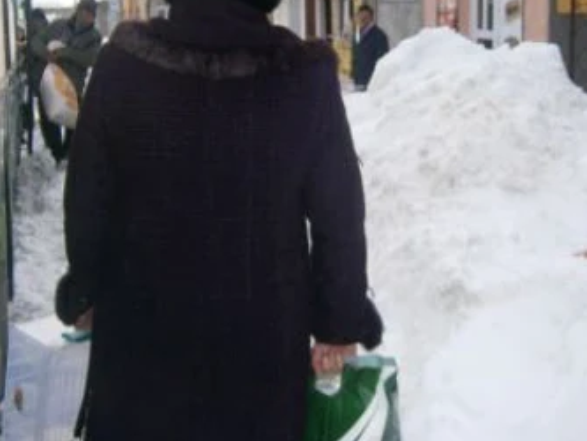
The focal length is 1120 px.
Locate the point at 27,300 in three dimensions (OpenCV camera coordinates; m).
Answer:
(-1.49, 0.45, 6.32)

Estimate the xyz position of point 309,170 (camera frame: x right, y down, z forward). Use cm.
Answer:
(3, -10, 221)

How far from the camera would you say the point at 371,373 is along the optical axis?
2.45m

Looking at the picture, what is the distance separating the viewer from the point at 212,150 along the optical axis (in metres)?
2.19

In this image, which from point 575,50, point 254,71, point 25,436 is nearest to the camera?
point 254,71

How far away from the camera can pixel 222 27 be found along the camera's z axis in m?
2.22

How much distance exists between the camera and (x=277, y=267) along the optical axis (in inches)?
87.3

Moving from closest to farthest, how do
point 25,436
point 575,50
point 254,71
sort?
point 254,71 → point 25,436 → point 575,50

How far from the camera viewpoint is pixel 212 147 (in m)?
2.19

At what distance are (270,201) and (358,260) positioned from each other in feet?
0.72

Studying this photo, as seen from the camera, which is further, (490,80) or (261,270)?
(490,80)

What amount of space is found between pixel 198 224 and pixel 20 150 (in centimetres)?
981

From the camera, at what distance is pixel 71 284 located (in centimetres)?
237

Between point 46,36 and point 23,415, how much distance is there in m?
8.80

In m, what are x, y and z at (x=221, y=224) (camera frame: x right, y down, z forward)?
(-0.14, 0.01, 2.19)

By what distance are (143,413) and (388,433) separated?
0.56m

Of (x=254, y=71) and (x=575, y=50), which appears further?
(x=575, y=50)

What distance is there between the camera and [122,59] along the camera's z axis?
2244mm

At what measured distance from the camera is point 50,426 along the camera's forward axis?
14.1 feet

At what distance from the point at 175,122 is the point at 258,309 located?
40 centimetres

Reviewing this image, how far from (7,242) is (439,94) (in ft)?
7.60

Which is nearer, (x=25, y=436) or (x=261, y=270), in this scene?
(x=261, y=270)

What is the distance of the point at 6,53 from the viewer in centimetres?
860
